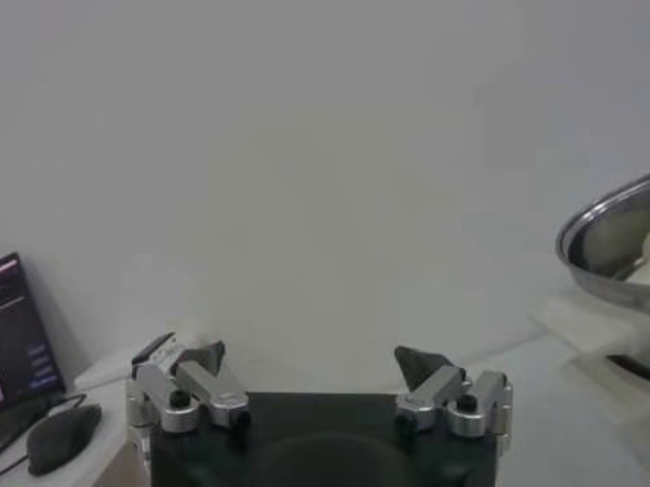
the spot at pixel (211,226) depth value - 67.4cm
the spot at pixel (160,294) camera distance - 70.3cm
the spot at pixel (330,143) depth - 63.1cm
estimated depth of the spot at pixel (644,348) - 29.0cm
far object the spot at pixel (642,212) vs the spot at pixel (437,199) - The spot at pixel (437,199)
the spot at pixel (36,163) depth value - 68.2cm
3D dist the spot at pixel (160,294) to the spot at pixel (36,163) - 29.8cm
